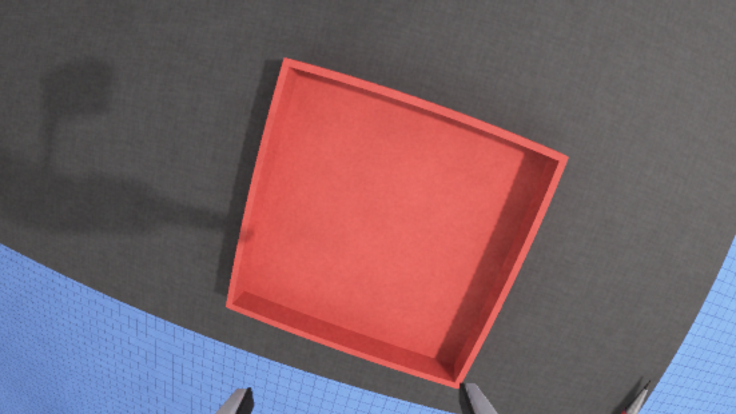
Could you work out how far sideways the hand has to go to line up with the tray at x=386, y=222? right 1.9 centimetres
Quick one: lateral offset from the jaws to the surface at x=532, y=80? right 12.9 centimetres
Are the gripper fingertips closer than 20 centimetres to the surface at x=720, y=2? no
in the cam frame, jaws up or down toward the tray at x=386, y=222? up
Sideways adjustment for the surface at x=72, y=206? left 31.5 centimetres
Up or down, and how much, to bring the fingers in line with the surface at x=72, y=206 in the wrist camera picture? up 4.5 centimetres
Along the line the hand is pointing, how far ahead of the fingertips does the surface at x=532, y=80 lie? ~17.7 centimetres
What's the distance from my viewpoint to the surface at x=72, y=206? ~39.8 centimetres
